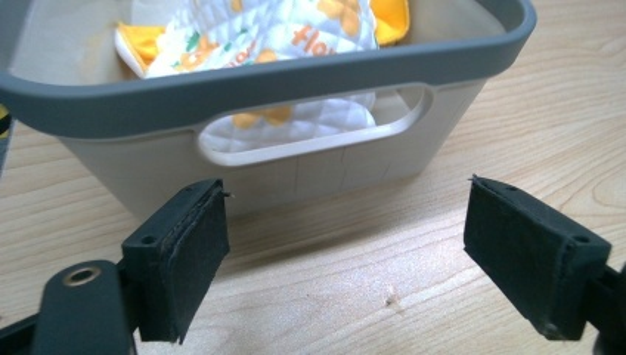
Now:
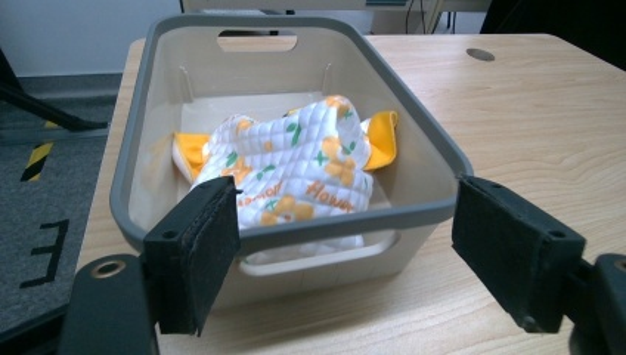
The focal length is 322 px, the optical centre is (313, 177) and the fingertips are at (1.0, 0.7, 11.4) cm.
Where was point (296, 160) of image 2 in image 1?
[275, 5]
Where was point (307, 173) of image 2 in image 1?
[293, 15]
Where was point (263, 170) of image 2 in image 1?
[232, 39]
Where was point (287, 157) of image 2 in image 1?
[262, 10]
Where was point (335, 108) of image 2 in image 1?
out of view
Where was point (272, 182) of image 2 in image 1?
[244, 46]
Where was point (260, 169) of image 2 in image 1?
[229, 39]
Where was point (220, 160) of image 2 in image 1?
[179, 46]
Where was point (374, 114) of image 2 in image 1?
out of view
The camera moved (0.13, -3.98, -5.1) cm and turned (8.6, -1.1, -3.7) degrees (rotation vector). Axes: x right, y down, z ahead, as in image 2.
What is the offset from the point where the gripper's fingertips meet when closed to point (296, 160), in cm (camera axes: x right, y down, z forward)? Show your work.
Match in image 1: (275, 5)
Lens distortion: small
Without the rotation = (275, 5) rotated by (-8.6, 1.1, 3.7) degrees = (292, 61)
Parallax in y = 61 - 160 = -99 px
Pixels from centre = 61 - 177 = -116 px
Depth = (focal length × move down - pixels from centre × move ahead) / parallax = (322 × (-3.98) - (-116) × (-5.1)) / (-99) = (-1281.56 - 591.6) / (-99) = -1873.16 / (-99) = 18.9 cm
Right of the camera = (x - centre x) × depth / focal length = (296 - 313) × 18.9 / 322 = -1.0 cm
Down from the camera = (y - centre y) × depth / focal length = (160 - 177) × 18.9 / 322 = -1.0 cm
Offset = (right, down, depth) - fingertips = (-1.0, -1.0, 18.9) - (1.0, 0.7, 11.4) = (-2.0, -1.7, 7.5) cm
Would the fingertips close on that exact spot? no
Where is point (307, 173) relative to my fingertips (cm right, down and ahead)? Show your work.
Match in image 1: (293, 15)
Lens distortion: small
Without the rotation = (293, 15) rotated by (-8.6, 1.1, 3.7) degrees = (309, 71)
Parallax in y = 71 - 173 = -102 px
Pixels from centre = 71 - 177 = -106 px
Depth = (focal length × move down - pixels from centre × move ahead) / parallax = (322 × (-3.98) - (-106) × (-5.1)) / (-102) = (-1281.56 - 540.6) / (-102) = -1822.16 / (-102) = 17.9 cm
Right of the camera = (x - centre x) × depth / focal length = (307 - 313) × 17.9 / 322 = -0.3 cm
Down from the camera = (y - centre y) × depth / focal length = (173 - 177) × 17.9 / 322 = -0.2 cm
Offset = (right, down, depth) - fingertips = (-0.3, -0.2, 17.9) - (1.0, 0.7, 11.4) = (-1.3, -0.9, 6.5) cm
Would the fingertips close on that exact spot? no
